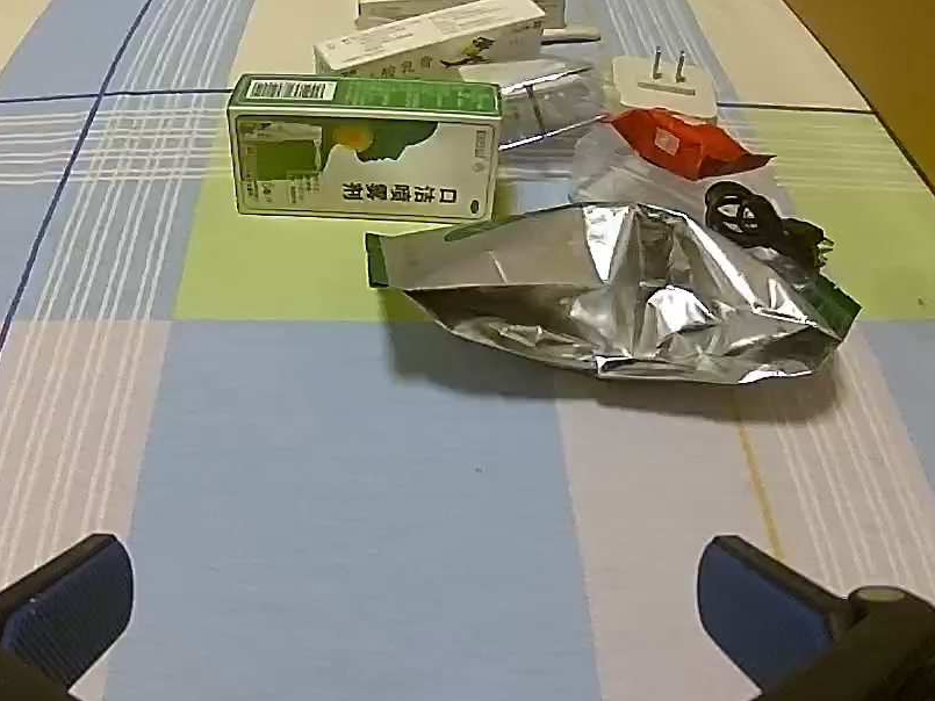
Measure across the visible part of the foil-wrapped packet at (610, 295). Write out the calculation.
True size ≈ 6.5 cm
Opposite edges: (606, 378), (616, 204)
Apparent size = √((616 − 606)² + (378 − 204)²) = 174 px
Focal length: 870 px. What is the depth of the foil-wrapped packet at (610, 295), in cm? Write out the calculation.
Depth = focal length × true size ÷ apparent size = 870 × 6.5 ÷ 174 = 32.5 cm
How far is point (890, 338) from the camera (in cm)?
34.8
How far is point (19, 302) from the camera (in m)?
0.346
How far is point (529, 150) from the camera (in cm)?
41.1
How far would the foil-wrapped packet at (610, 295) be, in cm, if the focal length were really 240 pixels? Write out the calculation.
Depth = focal length × true size ÷ apparent size = 240 × 6.5 ÷ 174 = 9.0 cm
